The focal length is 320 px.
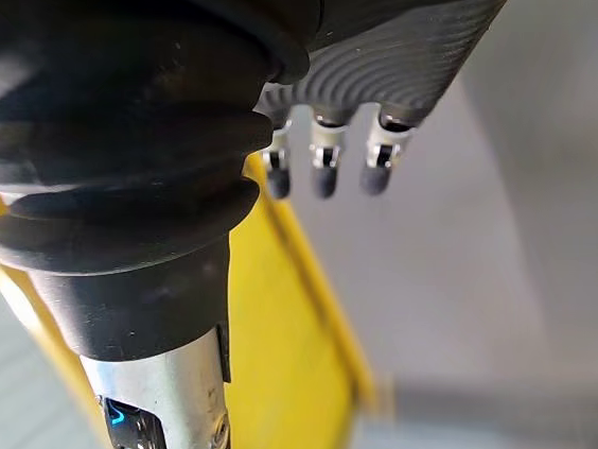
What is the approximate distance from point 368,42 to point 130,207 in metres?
0.07

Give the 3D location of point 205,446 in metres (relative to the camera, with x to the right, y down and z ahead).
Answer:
(-0.025, 0.060, 0.083)

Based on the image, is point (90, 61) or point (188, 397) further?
point (188, 397)

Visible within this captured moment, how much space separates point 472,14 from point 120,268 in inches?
3.79

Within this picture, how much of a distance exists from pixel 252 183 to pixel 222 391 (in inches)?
2.28

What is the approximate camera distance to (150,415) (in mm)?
73

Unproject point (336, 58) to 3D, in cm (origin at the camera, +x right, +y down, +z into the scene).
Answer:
(1.0, -4.5, 8.9)

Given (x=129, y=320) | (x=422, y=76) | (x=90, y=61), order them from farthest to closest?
(x=422, y=76) > (x=129, y=320) > (x=90, y=61)

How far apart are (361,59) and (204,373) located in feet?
0.31

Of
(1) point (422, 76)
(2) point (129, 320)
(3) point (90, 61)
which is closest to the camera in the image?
(3) point (90, 61)

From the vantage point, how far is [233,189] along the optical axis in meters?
0.07

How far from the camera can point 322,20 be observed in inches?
2.82

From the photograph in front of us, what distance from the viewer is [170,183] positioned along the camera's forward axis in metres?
0.06

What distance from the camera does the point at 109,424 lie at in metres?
0.07

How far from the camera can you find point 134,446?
0.07 metres

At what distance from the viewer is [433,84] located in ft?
0.33

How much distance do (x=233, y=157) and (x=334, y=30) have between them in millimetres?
40

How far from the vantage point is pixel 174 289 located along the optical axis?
0.07m

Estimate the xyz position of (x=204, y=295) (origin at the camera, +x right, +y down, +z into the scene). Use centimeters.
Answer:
(-2.3, 1.7, 7.5)

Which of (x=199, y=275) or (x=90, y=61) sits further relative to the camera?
(x=199, y=275)

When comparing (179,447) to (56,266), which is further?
(179,447)

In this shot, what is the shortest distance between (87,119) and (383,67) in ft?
0.27

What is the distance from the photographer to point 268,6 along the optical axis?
61 mm
